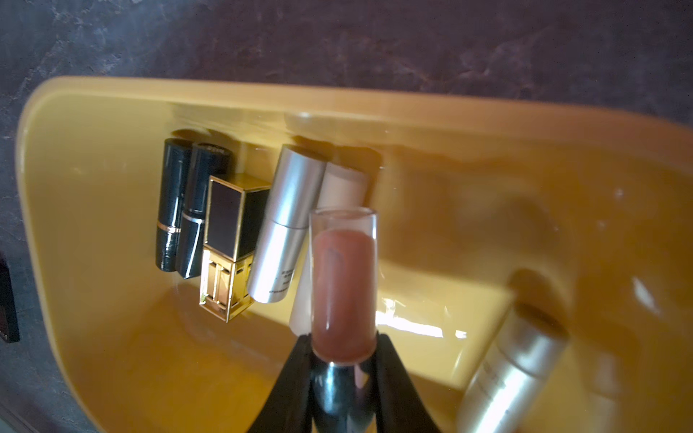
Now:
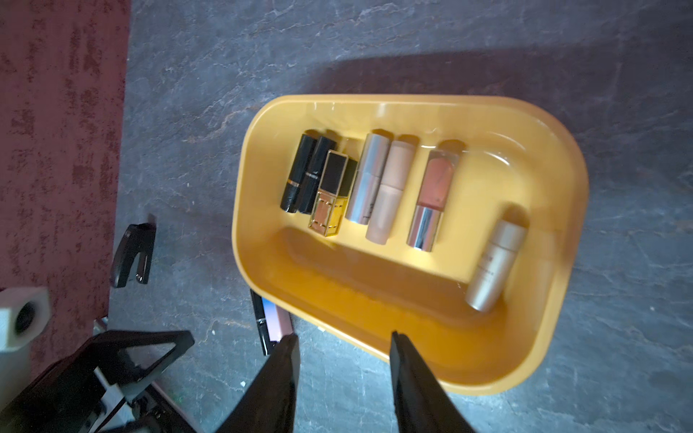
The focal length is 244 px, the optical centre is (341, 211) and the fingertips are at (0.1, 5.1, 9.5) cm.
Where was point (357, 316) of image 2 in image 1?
out of view
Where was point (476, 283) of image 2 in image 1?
[475, 411]
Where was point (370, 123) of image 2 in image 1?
[286, 125]
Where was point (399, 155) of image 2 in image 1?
[339, 192]
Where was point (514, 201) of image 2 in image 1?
[542, 271]
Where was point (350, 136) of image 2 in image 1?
[253, 142]
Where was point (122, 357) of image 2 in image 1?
out of view
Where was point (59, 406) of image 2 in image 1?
out of view
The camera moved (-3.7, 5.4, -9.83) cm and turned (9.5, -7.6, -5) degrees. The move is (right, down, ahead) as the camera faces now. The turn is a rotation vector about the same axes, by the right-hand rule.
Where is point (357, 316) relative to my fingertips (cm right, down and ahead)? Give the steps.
Match in image 1: out of view, so can't triangulate
Depth by eye: about 20.1 cm
Right of the camera: about 1.3 cm
Down from the camera: about 8.1 cm
From the fingertips = (right, down, depth) - fingertips = (1.3, 8.1, 20.1) - (0.1, 5.1, 9.5) = (1.2, 3.0, 10.6) cm
Would closing now pinch that exact spot? no
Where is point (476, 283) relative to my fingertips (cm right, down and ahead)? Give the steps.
Match in image 1: (475, 411)
Lens distortion: small
With the camera's turn undone = (475, 411) rotated by (-9.5, 7.6, 5) degrees = (527, 533)
Shift in y = 533 - 283 = 250 px
Pixels from centre = 533 - 211 = 322 px
Depth = (focal length * move down - pixels from centre * move ahead) / shift = (244 * 5.4 - 322 * (-9.83)) / 250 = (1317.6 - (-3165.26)) / 250 = 4482.86 / 250 = 17.9 cm
Right of the camera: about 9.9 cm
Down from the camera: about 5.0 cm
From the fingertips = (right, down, depth) - fingertips = (9.9, 5.0, 17.9) - (0.1, 5.1, 9.5) = (9.8, -0.1, 8.4) cm
Would closing now pinch that exact spot? no
